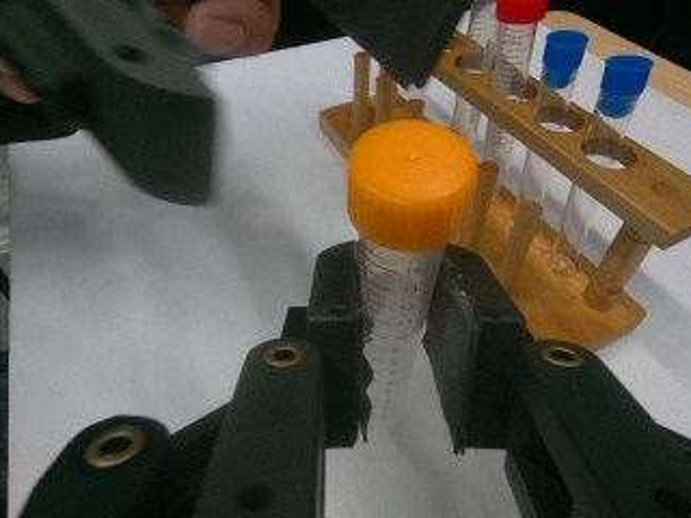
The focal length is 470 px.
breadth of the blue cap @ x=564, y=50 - 0.015 meters
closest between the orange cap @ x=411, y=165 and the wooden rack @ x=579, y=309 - the orange cap
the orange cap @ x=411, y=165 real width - 0.016 meters
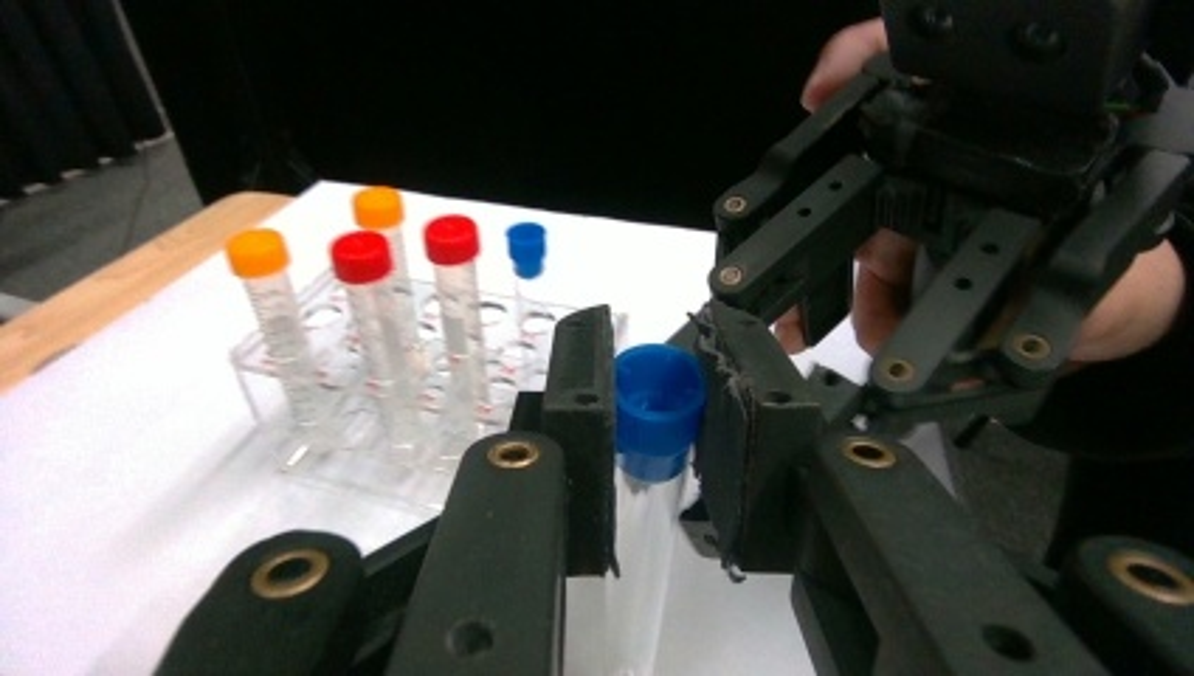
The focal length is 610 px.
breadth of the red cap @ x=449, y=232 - 0.018 meters
